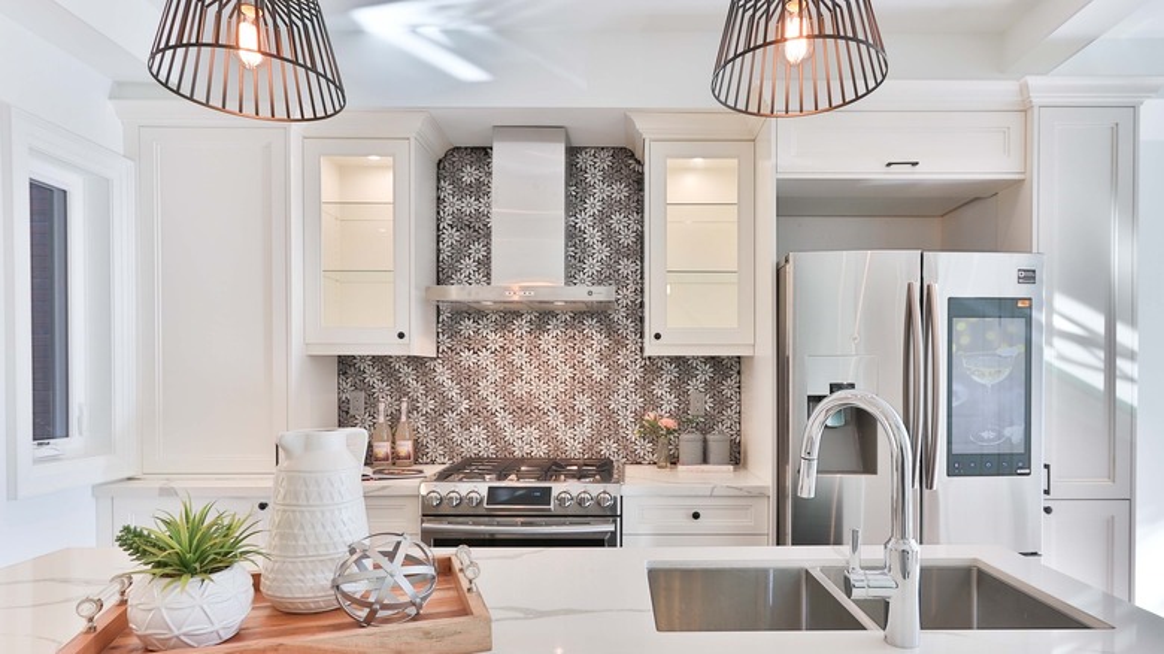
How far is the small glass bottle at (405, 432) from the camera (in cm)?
324.0
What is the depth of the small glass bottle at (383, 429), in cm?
321.1
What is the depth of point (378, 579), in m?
1.169
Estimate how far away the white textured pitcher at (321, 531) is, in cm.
122.8
